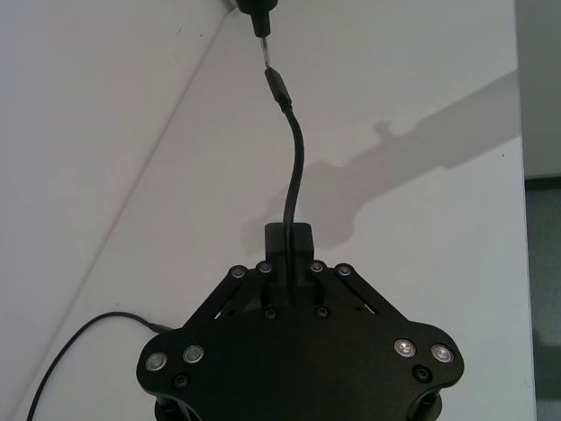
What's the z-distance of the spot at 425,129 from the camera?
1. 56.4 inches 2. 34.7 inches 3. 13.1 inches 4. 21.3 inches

3

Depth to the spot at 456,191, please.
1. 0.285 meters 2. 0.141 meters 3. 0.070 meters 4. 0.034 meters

1

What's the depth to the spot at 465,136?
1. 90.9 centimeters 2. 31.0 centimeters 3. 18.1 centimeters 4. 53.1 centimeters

2

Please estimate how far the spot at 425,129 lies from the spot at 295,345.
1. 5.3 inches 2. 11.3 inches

2

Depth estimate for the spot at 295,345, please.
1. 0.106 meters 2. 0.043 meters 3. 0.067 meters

1

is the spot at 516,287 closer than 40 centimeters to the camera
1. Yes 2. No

1

